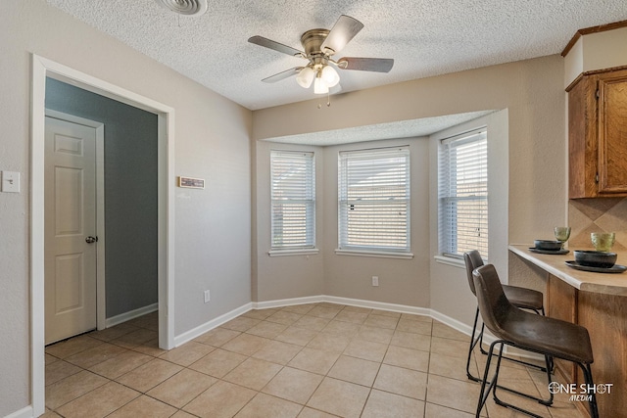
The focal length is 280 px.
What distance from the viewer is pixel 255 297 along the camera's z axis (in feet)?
11.9

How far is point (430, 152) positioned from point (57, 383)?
12.9 feet

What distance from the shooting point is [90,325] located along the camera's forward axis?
9.65ft

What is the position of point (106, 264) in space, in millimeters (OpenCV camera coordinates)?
(-2262, 610, 3080)

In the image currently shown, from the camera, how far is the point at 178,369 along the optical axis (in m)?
2.24

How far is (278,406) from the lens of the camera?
71.4 inches

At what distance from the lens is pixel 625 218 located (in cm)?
216

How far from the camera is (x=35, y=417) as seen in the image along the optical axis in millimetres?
1692

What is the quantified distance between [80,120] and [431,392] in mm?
3956

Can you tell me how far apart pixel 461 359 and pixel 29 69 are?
367 centimetres

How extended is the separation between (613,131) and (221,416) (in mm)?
3226

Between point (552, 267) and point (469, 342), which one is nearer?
point (552, 267)

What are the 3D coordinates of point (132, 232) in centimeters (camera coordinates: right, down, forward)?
(-216, 28, 338)

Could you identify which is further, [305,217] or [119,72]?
[305,217]

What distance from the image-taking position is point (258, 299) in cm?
362

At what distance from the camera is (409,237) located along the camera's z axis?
344 cm

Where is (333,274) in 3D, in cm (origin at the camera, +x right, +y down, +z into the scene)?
(27, 89, 383)

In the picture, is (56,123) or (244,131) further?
(244,131)

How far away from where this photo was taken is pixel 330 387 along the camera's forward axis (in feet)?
6.59

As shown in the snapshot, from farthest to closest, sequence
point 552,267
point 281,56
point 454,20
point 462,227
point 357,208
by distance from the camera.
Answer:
point 357,208 > point 462,227 > point 281,56 > point 454,20 > point 552,267

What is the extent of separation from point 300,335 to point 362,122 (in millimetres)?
2303

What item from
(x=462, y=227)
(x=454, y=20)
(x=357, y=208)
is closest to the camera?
(x=454, y=20)

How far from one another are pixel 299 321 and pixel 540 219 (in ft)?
8.23
